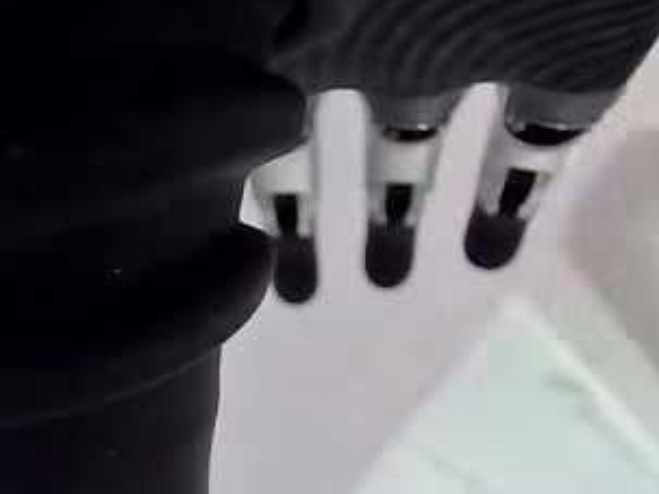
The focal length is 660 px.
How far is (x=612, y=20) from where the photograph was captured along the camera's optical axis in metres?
0.10

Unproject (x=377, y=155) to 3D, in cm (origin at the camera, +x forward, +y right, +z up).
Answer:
(15.8, 1.1, 2.1)

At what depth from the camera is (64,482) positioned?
68mm

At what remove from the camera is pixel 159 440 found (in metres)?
0.07

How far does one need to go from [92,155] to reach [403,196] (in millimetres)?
128

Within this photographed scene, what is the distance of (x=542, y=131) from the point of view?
0.448ft

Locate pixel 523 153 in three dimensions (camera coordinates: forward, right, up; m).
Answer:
(0.147, 0.043, 0.020)

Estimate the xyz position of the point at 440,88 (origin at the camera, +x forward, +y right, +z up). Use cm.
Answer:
(11.4, 1.9, 2.6)

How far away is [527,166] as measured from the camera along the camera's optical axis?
15.2 cm

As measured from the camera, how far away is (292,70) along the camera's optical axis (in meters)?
0.10

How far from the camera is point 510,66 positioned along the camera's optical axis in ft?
0.37

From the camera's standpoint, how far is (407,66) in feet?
0.35

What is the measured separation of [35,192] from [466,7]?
0.226ft

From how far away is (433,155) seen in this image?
15.8cm
